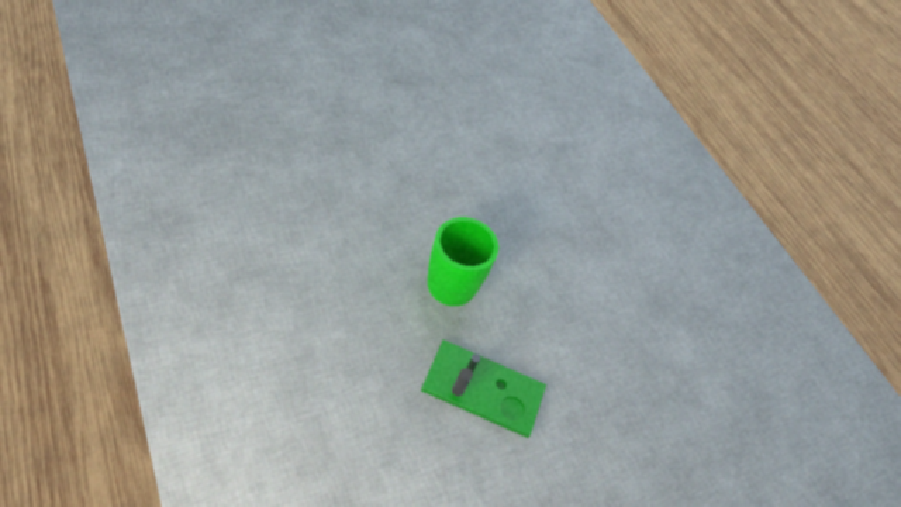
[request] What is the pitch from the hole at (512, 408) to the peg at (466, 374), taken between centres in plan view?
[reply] Around 55 millimetres
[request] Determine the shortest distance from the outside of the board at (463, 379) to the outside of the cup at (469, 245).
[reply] Around 43 millimetres
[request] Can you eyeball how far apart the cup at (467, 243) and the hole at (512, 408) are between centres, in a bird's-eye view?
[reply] Around 149 millimetres
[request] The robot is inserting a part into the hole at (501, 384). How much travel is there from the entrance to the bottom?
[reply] Around 6 millimetres
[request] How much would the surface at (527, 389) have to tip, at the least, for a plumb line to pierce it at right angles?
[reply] Around 0°
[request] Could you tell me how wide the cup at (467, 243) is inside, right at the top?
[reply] Around 54 millimetres
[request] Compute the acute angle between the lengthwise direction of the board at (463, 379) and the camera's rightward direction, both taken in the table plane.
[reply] Around 21°
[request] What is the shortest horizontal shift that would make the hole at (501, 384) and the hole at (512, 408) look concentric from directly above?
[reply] Around 26 millimetres
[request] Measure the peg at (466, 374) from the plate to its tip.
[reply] Around 38 millimetres
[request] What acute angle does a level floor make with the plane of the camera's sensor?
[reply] Around 36°
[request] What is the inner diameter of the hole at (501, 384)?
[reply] Around 11 millimetres
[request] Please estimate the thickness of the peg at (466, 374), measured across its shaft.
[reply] Around 12 millimetres
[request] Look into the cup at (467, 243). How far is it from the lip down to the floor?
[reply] Around 76 millimetres
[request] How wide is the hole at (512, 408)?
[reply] Around 24 millimetres
